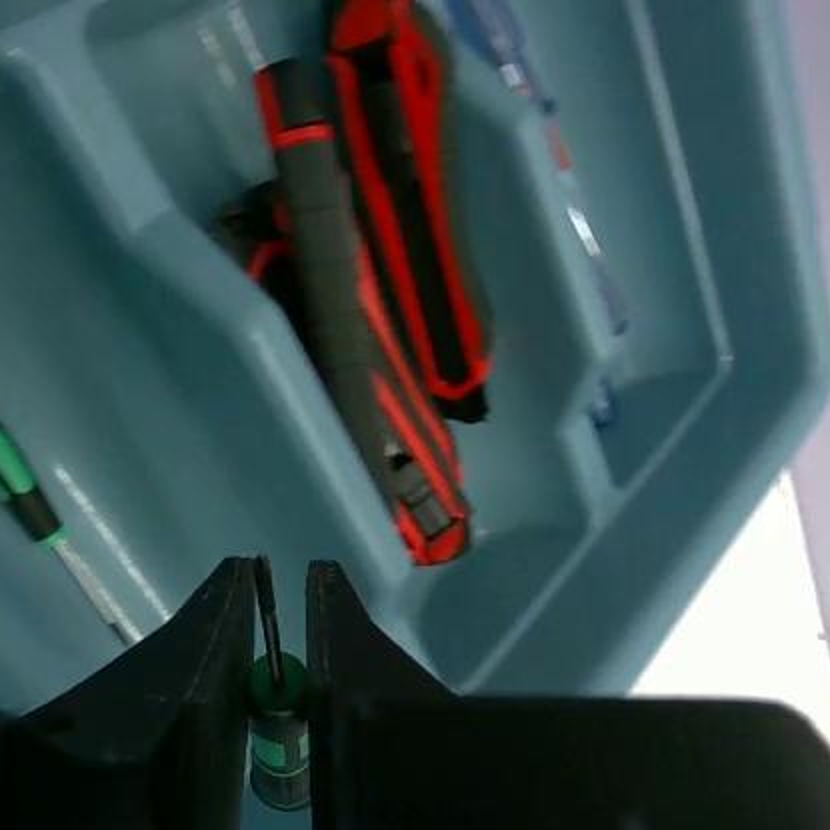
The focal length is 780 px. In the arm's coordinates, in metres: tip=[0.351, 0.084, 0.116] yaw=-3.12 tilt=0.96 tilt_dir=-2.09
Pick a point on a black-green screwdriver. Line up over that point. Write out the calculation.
Black-green screwdriver: pixel (273, 731)
Where the gripper would land: (74, 513)
Offset right in the picture ~ -0.017 m, after correcting for the viewing angle (in raw pixels, the point is right of the landing spot)
Offset up in the picture ~ -0.019 m
Picture right, in the arm's axes = (cos(yaw), sin(yaw)) = (cos(-3.12), sin(-3.12)) = (-1.000, -0.022)
Picture up, in the arm's axes = (-sin(yaw), cos(yaw)) = (0.022, -1.000)
Move = offset right * picture right + offset up * picture up = -0.017 * (-1.000, -0.022) + (-0.019) * (0.022, -1.000) = (0.017, 0.019) m
Target = tip + move = (0.351, 0.084) + (0.017, 0.019) = (0.368, 0.103) m
Distance to move = sqrt(0.017**2 + 0.019**2) = 0.025 m
Lined up before moving (within 0.02 m)? 0.025 >= 0.02, so no
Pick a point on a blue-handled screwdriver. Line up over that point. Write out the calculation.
Blue-handled screwdriver: pixel (499, 35)
Where the gripper would land: (74, 513)
Offset right in the picture ~ 0.169 m
Offset up in the picture ~ 0.177 m
Picture right, in the arm's axes = (cos(yaw), sin(yaw)) = (cos(-3.12), sin(-3.12)) = (-1.000, -0.022)
Picture up, in the arm's axes = (-sin(yaw), cos(yaw)) = (0.022, -1.000)
Move = offset right * picture right + offset up * picture up = 0.169 * (-1.000, -0.022) + 0.177 * (0.022, -1.000) = (-0.165, -0.181) m
Target = tip + move = (0.351, 0.084) + (-0.165, -0.181) = (0.186, -0.097) m
Distance to move = sqrt((-0.165)**2 + (-0.181)**2) = 0.245 m
Lined up before moving (within 0.02 m)? 0.245 >= 0.02, so no
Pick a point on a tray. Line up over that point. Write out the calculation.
Tray: pixel (745, 361)
Where the gripper would land: (74, 513)
Offset right in the picture ~ 0.303 m
Offset up in the picture ~ 0.052 m
Picture right, in the arm's axes = (cos(yaw), sin(yaw)) = (cos(-3.12), sin(-3.12)) = (-1.000, -0.022)
Picture up, in the arm's axes = (-sin(yaw), cos(yaw)) = (0.022, -1.000)
Move = offset right * picture right + offset up * picture up = 0.303 * (-1.000, -0.022) + 0.052 * (0.022, -1.000) = (-0.302, -0.059) m
Target = tip + move = (0.351, 0.084) + (-0.302, -0.059) = (0.049, 0.025) m
Distance to move = sqrt((-0.302)**2 + (-0.059)**2) = 0.308 m
Lined up before moving (within 0.02 m)? 0.308 >= 0.02, so no
